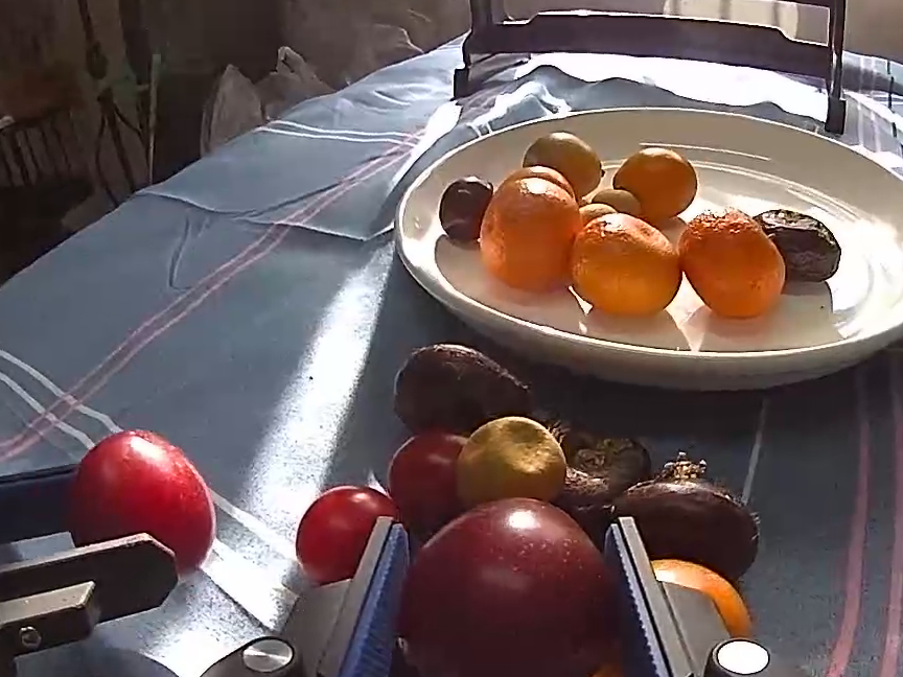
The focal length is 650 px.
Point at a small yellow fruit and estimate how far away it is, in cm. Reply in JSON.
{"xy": [512, 456], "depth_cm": 15.3}
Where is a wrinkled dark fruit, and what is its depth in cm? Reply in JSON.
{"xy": [460, 390], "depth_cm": 18.6}
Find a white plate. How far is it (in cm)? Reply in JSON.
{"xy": [750, 163], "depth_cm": 34.5}
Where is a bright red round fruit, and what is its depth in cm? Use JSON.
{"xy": [135, 484], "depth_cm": 12.8}
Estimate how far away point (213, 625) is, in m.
0.16
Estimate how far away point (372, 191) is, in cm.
38.5
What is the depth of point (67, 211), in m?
2.19
